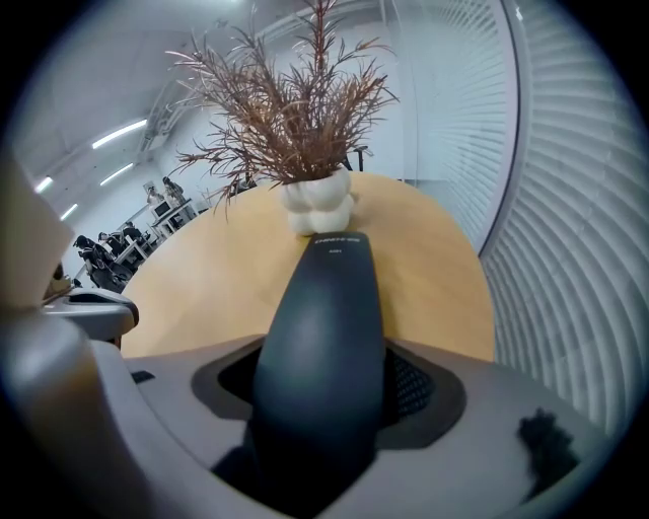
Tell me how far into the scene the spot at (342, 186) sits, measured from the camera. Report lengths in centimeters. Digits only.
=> 18.4
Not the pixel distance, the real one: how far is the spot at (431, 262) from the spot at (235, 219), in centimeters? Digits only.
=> 48.9
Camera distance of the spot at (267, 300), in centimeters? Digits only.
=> 17.8
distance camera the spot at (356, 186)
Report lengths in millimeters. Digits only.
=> 402
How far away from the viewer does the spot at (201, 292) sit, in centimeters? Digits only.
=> 21.2
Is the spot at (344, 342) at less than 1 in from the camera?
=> No.
